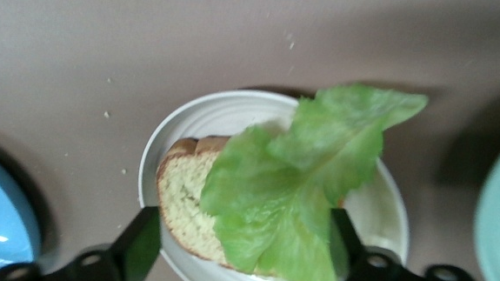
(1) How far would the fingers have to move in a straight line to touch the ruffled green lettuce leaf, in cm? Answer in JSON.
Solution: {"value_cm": 3.2}
